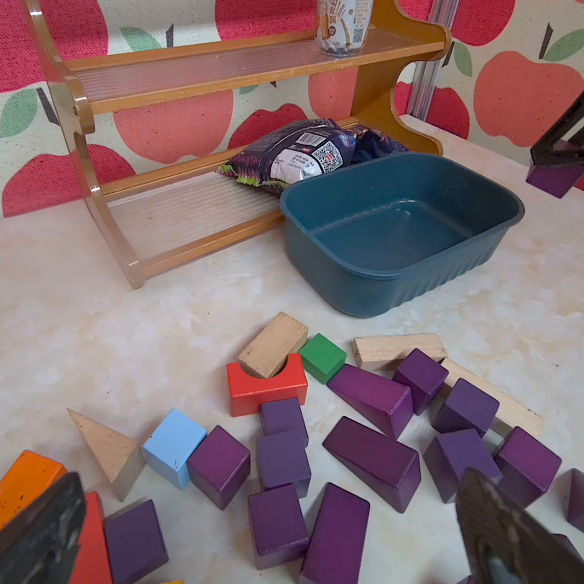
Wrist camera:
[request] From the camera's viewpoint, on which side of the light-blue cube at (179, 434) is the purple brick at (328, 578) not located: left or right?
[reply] Left
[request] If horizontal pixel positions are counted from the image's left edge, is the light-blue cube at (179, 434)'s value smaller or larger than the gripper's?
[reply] Smaller
